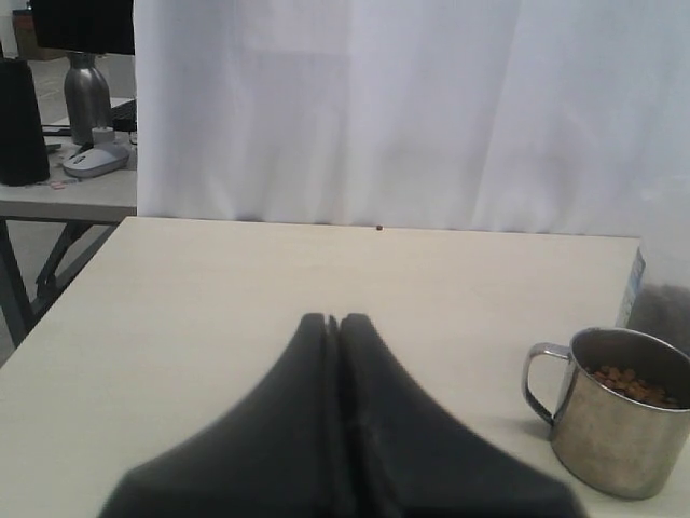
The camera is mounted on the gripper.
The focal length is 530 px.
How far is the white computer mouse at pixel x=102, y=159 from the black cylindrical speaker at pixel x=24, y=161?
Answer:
11.1cm
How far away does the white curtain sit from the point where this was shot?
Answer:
63.4cm
